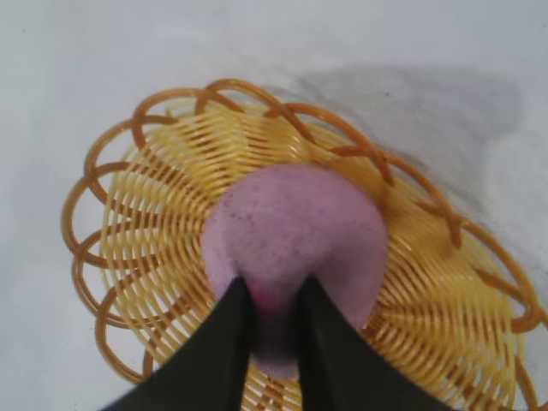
(1) Which is farther away in this picture, the spot at x=449, y=269 or the spot at x=309, y=264?
Solution: The spot at x=449, y=269.
(2) Tell me how far it is between the spot at x=28, y=316 and the spot at x=449, y=269. (in inches)
Solution: Approximately 8.0 in.
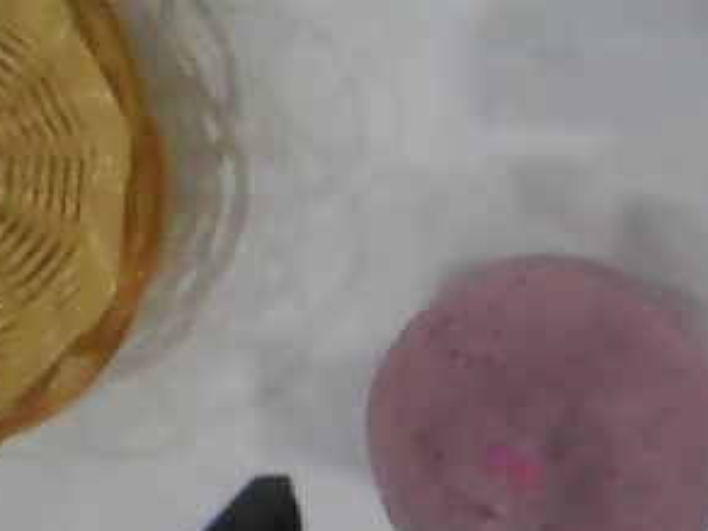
(3) Which is farther away in this picture, the spot at x=241, y=328 or the spot at x=573, y=377?
Solution: The spot at x=241, y=328.
(4) Tell me how far it is between the spot at x=607, y=78 and the spot at x=241, y=328. (in inches)
Solution: Approximately 3.6 in.
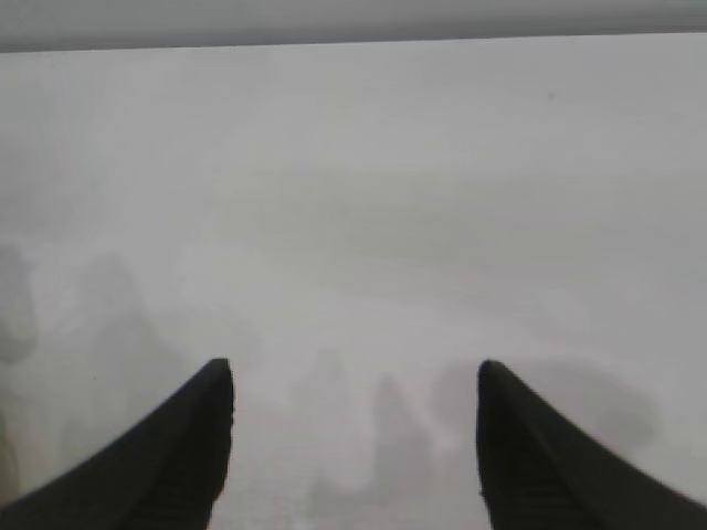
(5) Which is farther away in this picture, the spot at x=39, y=277 or the spot at x=565, y=71?
Solution: The spot at x=39, y=277.
(6) Tell me how far it is between the spot at x=488, y=321 and the spot at x=365, y=313. (in inches)
Solution: Approximately 2.6 in.
